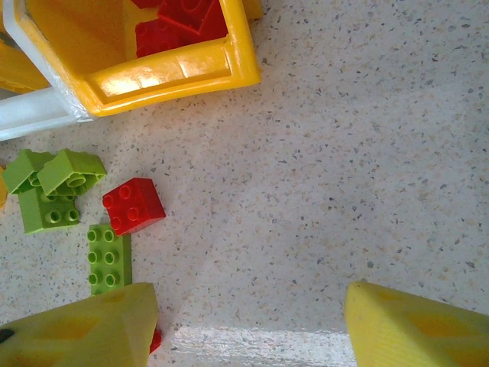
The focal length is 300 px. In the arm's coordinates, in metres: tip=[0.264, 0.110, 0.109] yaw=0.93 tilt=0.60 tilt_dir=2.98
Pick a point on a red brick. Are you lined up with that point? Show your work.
Red brick: at (133, 205)
Where the gripper would land if it went straight down: (298, 251)
Gap right in the image ≈ -0.109 m
Gap up in the image ≈ 0.031 m
Image right, in the arm's axes = (cos(yaw), sin(yaw)) = (cos(0.93), sin(0.93)) = (0.598, 0.802)
Image up, in the arm's axes = (-sin(yaw), cos(yaw)) = (-0.802, 0.598)
Move = gap right * image right + gap up * image up = -0.109 * (0.598, 0.802) + 0.031 * (-0.802, 0.598) = (-0.090, -0.069) m
Target = tip + move = (0.264, 0.110) + (-0.090, -0.069) = (0.174, 0.041) m
Length of the move = sqrt((-0.090)^2 + (-0.069)^2) = 0.113 m
Lined up (within 0.02 m)? 0.113 >= 0.02, so no
